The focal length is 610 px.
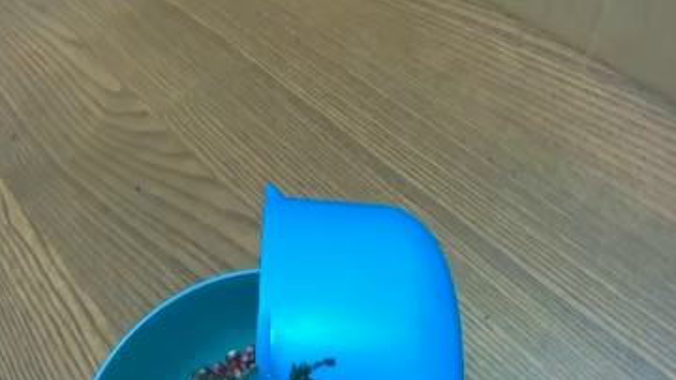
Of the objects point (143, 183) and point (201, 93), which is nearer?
point (143, 183)

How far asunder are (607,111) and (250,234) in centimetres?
25.5

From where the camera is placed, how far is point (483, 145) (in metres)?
0.426

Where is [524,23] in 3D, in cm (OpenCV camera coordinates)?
(14.1, -12.7, 47.8)

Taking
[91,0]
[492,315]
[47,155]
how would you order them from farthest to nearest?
[91,0] > [47,155] > [492,315]

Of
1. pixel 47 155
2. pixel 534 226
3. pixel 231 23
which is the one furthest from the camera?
pixel 231 23

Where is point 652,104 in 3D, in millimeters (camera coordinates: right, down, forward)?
(210, -58, 427)

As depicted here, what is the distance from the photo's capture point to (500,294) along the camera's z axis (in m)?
0.372

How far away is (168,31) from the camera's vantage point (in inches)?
20.62

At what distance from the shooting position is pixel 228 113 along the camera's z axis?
0.467 metres

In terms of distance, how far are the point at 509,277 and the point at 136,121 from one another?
0.301 metres

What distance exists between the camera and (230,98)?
1.559ft

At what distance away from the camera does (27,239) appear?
1.409 ft

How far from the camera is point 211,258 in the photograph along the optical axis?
40.4cm

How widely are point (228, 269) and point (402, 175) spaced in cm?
13.4

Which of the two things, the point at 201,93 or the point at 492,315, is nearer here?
the point at 492,315

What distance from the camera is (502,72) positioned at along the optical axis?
45.7cm

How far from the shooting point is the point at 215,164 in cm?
44.4

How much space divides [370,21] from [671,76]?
0.217 metres

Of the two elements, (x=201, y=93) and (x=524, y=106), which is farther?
(x=201, y=93)

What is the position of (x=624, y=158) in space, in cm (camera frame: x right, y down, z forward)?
(18.3, -2.0, 40.9)

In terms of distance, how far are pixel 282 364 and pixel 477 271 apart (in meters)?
0.288

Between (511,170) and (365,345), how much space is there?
1.065ft
